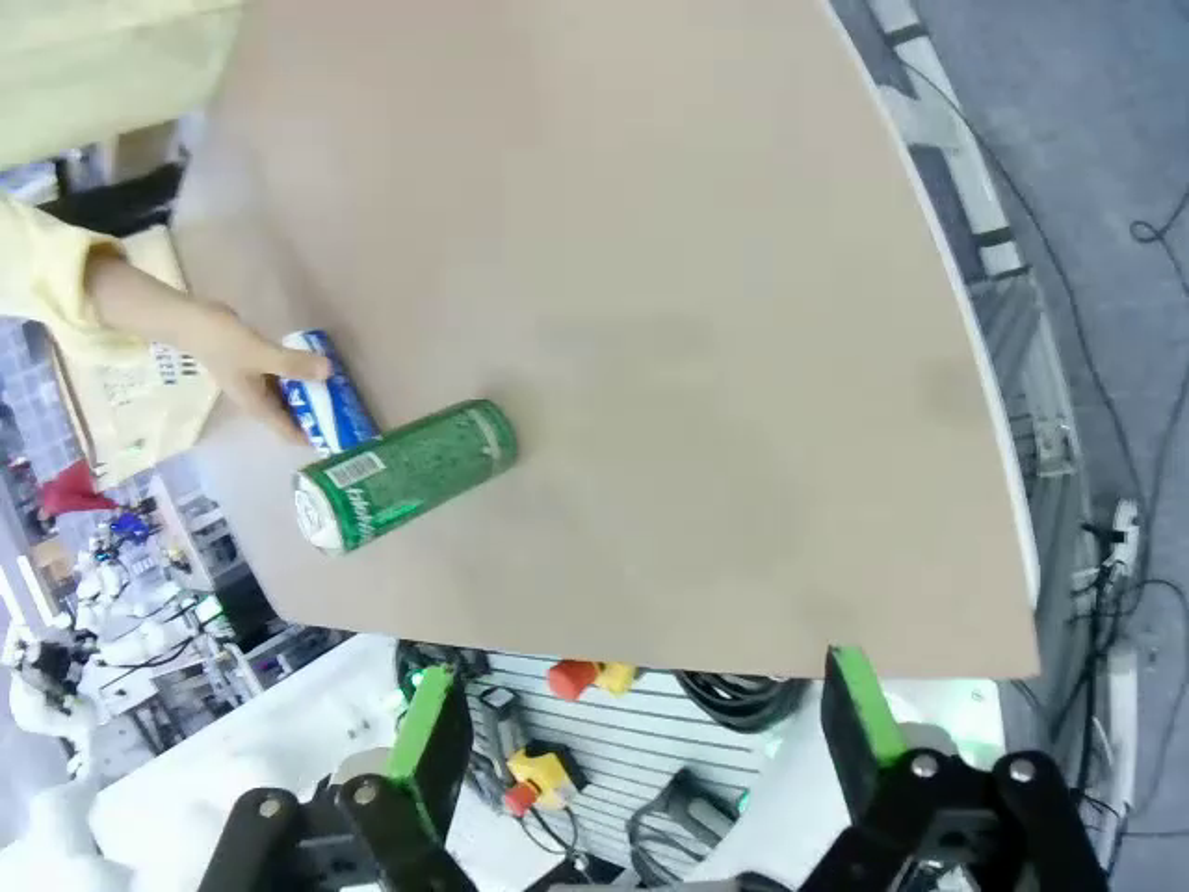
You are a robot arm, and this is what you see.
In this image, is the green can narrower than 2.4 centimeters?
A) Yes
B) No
B) No
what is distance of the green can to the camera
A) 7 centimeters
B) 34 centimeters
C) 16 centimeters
B) 34 centimeters
